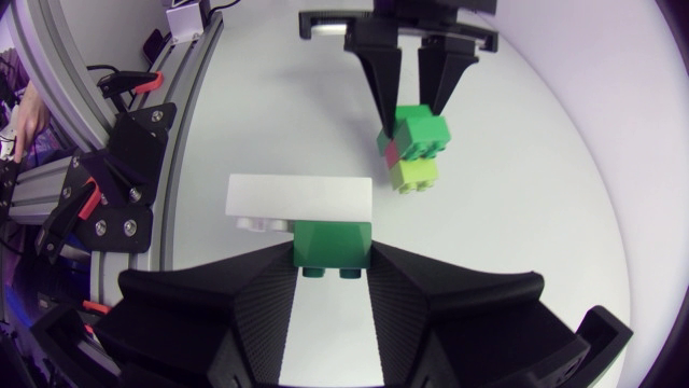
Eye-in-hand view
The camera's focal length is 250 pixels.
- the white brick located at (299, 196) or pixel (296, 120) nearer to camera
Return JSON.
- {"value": "white brick located at (299, 196)"}
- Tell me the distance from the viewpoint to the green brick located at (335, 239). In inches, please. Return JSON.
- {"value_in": 3.9}
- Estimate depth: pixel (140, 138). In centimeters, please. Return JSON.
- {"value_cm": 15.4}
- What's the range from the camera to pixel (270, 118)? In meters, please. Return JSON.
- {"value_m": 0.270}
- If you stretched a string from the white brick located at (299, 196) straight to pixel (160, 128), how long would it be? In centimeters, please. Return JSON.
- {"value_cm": 18.5}
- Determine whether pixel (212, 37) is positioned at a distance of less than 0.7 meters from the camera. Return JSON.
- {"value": true}
